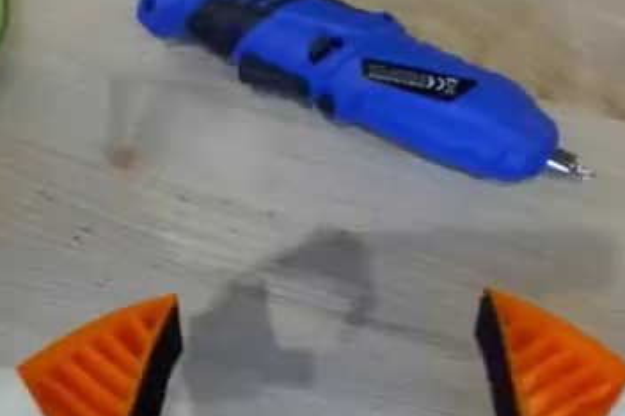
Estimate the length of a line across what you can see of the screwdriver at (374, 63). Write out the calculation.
Actual size ≈ 5.1 cm
Opposite edges: (349, 124), (393, 19)
Size in pixels = √((393 − 349)² + (124 − 19)²) = 114 px
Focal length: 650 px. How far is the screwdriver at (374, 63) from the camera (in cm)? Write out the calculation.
Distance from the camera = focal length × actual size ÷ size in pixels = 650 × 5.1 ÷ 114 = 29.1 cm
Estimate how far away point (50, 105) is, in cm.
33.4
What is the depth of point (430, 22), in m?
0.333
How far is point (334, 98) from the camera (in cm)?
29.9
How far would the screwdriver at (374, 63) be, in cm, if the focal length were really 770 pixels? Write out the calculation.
Distance from the camera = focal length × actual size ÷ size in pixels = 770 × 5.1 ÷ 114 = 34.4 cm
